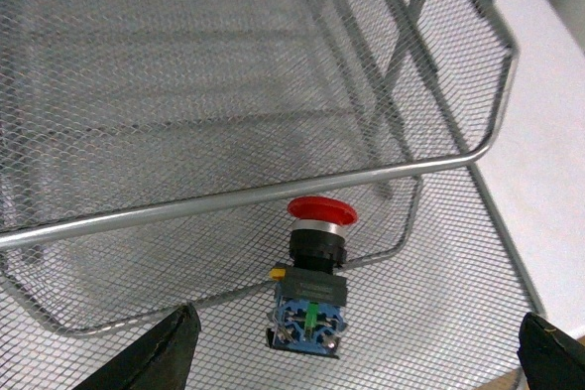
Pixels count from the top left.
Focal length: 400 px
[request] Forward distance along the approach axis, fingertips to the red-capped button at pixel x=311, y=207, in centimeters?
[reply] It's 9.3 centimeters.
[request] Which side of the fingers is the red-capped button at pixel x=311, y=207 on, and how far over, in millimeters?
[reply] Roughly 11 millimeters left.
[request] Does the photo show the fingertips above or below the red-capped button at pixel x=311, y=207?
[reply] The fingertips appear below the red-capped button at pixel x=311, y=207 in the photo.
